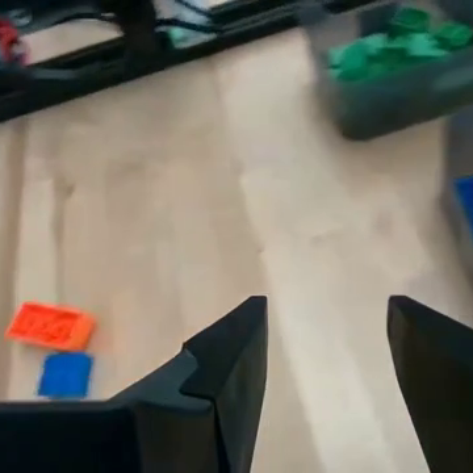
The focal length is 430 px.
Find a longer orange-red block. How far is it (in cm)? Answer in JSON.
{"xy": [55, 327], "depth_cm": 35.5}
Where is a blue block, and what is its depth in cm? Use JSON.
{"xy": [67, 369], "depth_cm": 33.7}
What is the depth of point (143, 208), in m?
0.43
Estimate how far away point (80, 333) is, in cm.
35.4
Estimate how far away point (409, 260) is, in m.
0.36
